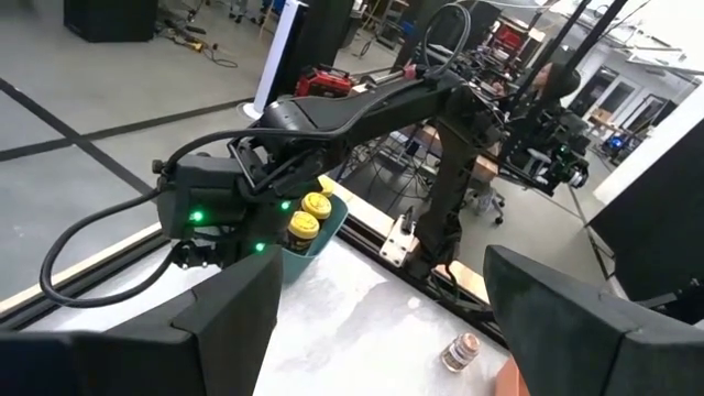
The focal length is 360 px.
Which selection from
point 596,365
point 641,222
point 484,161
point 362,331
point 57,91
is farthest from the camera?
point 641,222

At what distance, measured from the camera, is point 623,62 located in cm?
391.6

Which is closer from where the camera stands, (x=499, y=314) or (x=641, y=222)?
(x=499, y=314)

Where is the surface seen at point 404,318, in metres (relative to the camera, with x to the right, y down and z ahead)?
(0.089, 0.208, 0.632)

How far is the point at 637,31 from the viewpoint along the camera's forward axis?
12.214 ft

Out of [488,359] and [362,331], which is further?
[488,359]

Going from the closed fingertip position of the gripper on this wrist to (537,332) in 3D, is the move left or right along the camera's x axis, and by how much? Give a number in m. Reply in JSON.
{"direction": "right", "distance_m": 0.031}

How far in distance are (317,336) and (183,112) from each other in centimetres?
241.8

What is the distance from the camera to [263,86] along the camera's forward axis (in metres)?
2.875

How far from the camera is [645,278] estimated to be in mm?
2868

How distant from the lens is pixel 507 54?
340.0 cm

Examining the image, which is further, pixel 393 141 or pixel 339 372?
pixel 393 141

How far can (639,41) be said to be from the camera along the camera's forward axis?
3.737 meters

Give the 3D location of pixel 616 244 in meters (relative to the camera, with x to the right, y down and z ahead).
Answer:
(2.518, 0.417, 3.387)

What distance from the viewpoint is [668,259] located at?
2.742 metres

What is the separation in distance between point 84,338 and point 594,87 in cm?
513.2

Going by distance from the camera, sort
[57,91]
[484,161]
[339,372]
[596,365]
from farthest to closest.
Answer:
[57,91], [484,161], [339,372], [596,365]

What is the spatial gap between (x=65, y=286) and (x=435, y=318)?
0.564 m

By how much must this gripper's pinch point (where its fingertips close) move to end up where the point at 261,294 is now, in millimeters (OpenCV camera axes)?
(-33, 3, -24)

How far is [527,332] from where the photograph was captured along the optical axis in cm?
8.4

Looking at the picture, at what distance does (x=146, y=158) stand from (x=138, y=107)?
586 mm

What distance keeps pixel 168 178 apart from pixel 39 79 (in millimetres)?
2602

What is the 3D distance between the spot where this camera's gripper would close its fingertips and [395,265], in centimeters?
61.6

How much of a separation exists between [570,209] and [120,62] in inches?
186.09

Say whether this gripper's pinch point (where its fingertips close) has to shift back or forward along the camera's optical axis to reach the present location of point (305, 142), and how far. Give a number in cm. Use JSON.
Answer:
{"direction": "forward", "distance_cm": 20.5}

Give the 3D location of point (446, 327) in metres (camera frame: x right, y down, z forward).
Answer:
(0.170, 0.233, 0.658)

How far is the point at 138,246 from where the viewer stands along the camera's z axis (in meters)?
0.504
